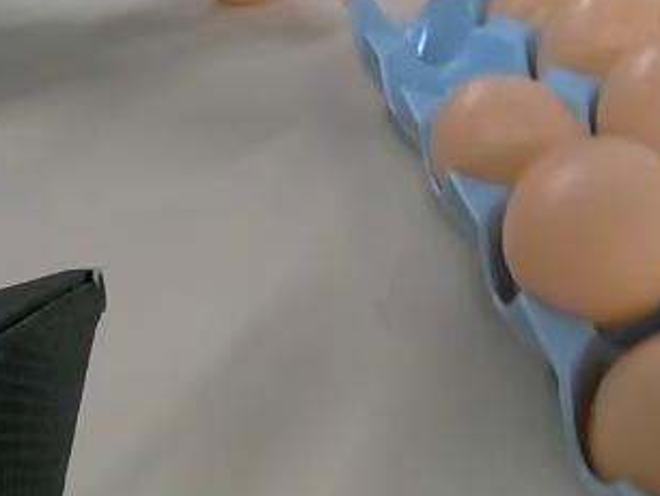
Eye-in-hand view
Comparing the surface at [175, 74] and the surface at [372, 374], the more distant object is the surface at [175, 74].
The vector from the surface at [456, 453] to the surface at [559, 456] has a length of 0.02 m.
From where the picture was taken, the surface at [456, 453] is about 0.19 m away.
